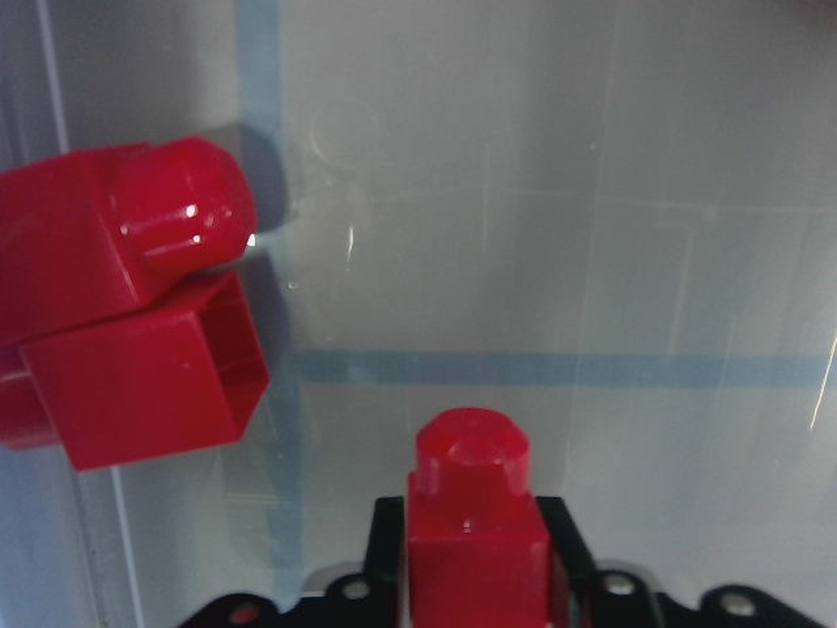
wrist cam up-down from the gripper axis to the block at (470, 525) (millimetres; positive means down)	-13
